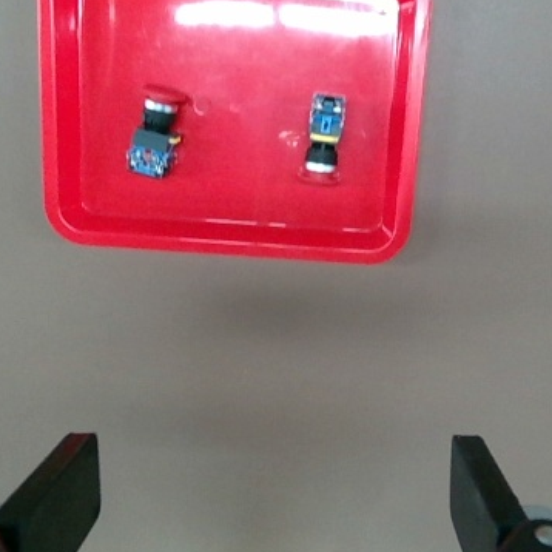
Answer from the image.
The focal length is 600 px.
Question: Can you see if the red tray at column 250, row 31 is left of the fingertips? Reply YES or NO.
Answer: YES

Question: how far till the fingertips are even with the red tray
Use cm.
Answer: roughly 38.7 cm

